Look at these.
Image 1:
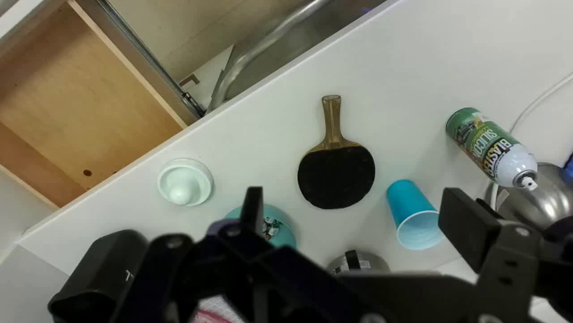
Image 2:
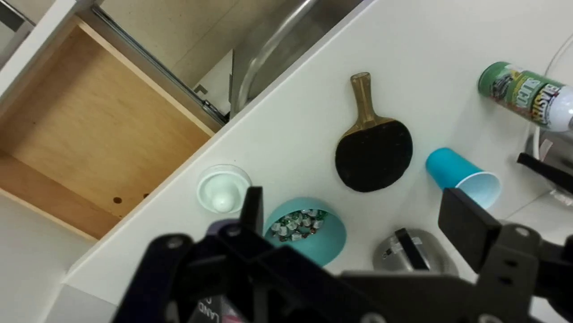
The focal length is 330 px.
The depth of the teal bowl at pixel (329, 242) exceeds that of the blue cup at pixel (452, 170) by 0.099 meters.
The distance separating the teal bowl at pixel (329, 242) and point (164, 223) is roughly 0.349 meters.
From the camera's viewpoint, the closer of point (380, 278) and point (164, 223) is point (380, 278).
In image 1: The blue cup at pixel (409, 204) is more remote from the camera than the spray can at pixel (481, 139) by 0.093 meters.
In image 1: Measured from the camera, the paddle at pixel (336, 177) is 0.658 meters away.
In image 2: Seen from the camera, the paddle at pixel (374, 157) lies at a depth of 0.642 meters.
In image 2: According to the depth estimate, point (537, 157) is 0.671 meters from the camera.
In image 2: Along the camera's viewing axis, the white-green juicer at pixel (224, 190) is 0.592 meters out.
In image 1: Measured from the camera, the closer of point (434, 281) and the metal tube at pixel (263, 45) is point (434, 281).
